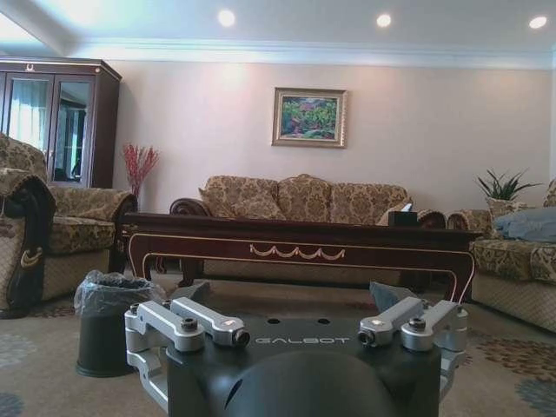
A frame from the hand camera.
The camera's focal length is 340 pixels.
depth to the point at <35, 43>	141 in.
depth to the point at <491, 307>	82 in.
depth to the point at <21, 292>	59 in.
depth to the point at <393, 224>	70 in.
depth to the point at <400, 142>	144 in.
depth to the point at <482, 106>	142 in.
